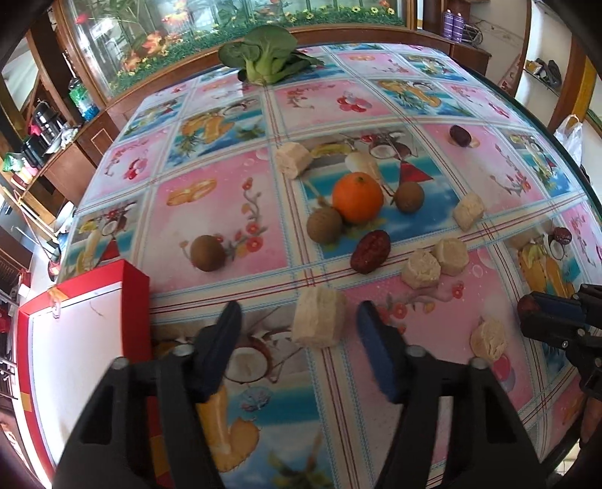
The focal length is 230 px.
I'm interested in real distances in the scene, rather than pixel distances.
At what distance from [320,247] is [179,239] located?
0.364 feet

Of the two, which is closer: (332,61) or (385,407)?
(385,407)

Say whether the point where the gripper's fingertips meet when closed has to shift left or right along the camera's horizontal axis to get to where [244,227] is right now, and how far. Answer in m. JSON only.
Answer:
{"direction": "left", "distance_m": 0.039}

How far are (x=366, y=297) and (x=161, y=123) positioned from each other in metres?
0.389

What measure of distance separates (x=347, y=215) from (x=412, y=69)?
15.67 inches

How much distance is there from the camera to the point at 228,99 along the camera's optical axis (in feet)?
0.939

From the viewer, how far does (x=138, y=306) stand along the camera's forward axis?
0.389ft

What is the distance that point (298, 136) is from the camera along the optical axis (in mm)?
208

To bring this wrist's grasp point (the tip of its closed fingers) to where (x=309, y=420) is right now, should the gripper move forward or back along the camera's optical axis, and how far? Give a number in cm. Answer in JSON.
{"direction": "back", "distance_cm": 3.3}

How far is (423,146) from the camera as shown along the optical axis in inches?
7.22

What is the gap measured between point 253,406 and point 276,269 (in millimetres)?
85

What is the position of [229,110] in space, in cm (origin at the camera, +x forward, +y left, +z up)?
(26.3, 9.3, 18.5)

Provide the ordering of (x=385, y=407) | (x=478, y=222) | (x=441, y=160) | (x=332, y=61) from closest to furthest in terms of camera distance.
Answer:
(x=385, y=407)
(x=478, y=222)
(x=441, y=160)
(x=332, y=61)

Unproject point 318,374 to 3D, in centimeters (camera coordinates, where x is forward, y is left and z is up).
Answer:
(11.0, -1.1, -6.7)

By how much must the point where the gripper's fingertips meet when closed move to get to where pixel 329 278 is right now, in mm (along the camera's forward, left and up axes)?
(6, -18, 16)

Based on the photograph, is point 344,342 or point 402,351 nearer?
point 402,351

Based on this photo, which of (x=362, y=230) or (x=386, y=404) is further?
(x=362, y=230)

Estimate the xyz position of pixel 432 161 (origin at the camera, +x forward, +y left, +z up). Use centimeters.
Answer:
(17.3, -12.0, 7.7)

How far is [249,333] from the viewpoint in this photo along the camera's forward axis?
126mm

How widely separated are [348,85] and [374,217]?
0.242 meters

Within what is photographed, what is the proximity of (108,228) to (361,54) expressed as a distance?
1.692 ft

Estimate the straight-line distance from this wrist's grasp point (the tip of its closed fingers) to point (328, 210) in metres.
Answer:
0.060

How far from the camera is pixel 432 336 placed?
0.110m

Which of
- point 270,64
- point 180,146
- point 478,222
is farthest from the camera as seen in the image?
point 270,64

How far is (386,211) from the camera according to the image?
15.4 cm

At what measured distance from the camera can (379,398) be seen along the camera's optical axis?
0.098 meters

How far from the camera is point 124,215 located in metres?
0.195
